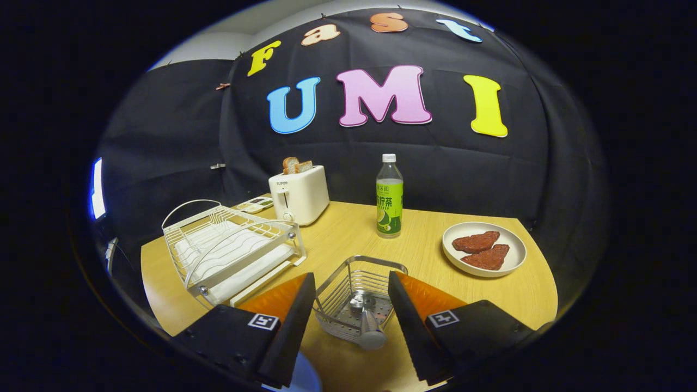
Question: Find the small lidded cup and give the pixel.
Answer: I can't tell, because I don't see any small lidded cup.

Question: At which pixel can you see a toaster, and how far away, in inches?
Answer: (299, 195), 17.7 in

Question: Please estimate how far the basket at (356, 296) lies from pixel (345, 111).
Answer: The real-world distance between the basket at (356, 296) and pixel (345, 111) is approximately 26.1 in.

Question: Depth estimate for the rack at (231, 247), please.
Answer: The rack at (231, 247) lies at roughly 14.2 in from the camera.

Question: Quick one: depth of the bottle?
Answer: Relative to the camera, the bottle sits at a depth of 14.6 in.

